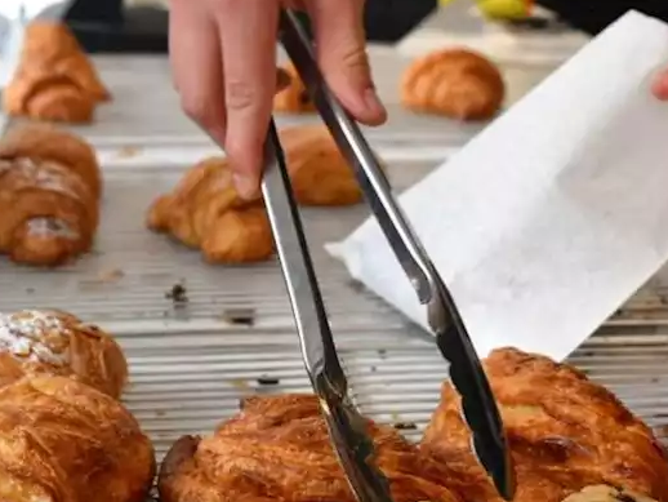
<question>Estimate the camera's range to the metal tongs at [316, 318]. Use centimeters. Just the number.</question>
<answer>74.0</answer>
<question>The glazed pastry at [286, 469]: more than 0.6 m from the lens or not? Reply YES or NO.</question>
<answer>YES</answer>
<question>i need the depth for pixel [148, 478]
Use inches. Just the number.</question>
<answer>30.7</answer>
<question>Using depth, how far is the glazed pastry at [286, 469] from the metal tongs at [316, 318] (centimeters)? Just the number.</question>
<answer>6.0</answer>
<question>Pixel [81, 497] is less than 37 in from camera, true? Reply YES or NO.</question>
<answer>YES</answer>
